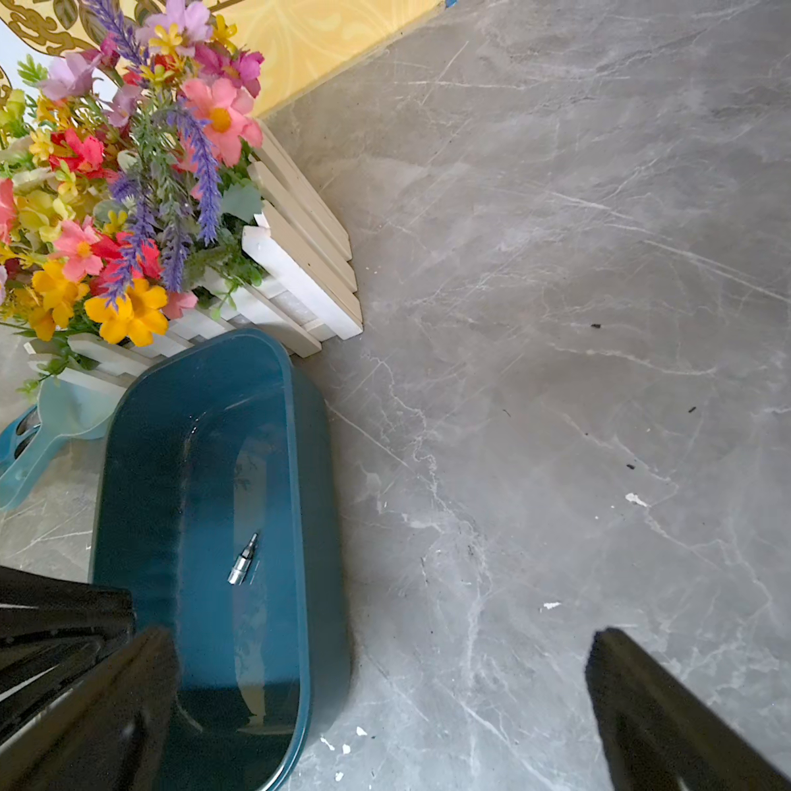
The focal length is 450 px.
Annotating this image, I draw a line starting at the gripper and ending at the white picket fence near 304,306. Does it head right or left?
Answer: Left.
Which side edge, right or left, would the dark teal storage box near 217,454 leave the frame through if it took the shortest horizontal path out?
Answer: Left.
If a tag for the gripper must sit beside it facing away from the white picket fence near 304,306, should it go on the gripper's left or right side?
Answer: Right.
